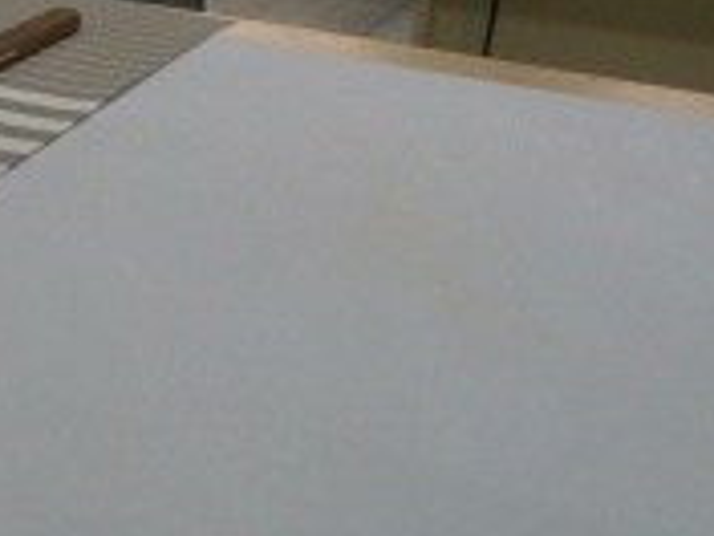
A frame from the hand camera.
Which of these two is further from the camera: the spot at pixel column 144, row 50, the spot at pixel column 354, row 347?

the spot at pixel column 144, row 50

Checking: how far is the spot at pixel column 58, row 241 from my camera right now in centimeters?

about 26.8 cm

Estimate the distance from the camera to the spot at pixel column 638, row 355. Use centimeters.

about 24.7 cm

Are the camera and the spot at pixel column 326, row 58 less than 90 cm apart?

yes

How far is the spot at pixel column 58, row 241 to the spot at pixel column 326, row 58 in centimeters?

about 21.2 cm

the depth at the spot at pixel column 590, row 525 in centimeters?

about 19.0 cm

how far away is the spot at pixel column 54, row 38 from the camera in this shot
Use centimeters.

about 42.7 cm

